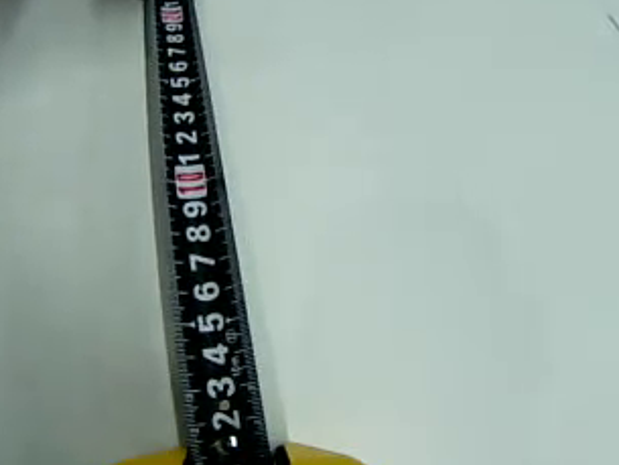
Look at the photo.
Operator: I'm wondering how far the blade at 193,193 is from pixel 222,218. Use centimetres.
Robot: It's about 1.4 centimetres.
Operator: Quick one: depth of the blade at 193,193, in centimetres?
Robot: The blade at 193,193 sits about 14.3 centimetres away.
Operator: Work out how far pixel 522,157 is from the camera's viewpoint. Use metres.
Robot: 0.191 metres from the camera.
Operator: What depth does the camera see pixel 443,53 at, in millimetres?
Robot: I'd say 212 millimetres.
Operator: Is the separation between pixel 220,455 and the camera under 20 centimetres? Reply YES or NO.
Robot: YES.
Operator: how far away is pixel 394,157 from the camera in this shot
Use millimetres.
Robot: Maybe 177 millimetres.
